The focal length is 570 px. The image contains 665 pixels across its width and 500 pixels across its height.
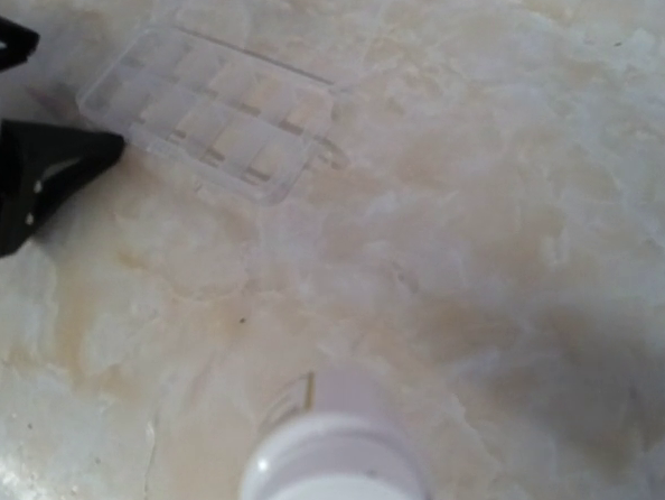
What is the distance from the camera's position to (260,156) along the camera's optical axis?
0.277 meters

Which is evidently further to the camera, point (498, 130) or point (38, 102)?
point (38, 102)

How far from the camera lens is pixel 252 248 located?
25.8 centimetres

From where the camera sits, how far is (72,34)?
0.329 metres

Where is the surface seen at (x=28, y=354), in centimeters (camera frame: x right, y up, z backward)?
(-14.5, -5.0, -25.1)

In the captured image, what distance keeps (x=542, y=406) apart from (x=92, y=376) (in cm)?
19.5

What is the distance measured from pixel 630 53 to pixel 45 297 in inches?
12.91

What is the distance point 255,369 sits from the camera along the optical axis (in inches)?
9.33

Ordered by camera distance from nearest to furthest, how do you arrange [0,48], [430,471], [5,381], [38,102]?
1. [430,471]
2. [5,381]
3. [0,48]
4. [38,102]

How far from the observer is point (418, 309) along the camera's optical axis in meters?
0.239

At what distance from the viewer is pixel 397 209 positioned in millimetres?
258

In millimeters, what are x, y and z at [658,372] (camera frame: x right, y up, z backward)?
(136, -51, -216)

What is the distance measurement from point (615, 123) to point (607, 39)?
0.184 ft

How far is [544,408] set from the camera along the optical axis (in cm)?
21.7

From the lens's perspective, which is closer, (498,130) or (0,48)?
(498,130)

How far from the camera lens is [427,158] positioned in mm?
266

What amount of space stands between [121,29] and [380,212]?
0.202m

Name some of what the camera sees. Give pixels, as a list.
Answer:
- small vial [330, 474]
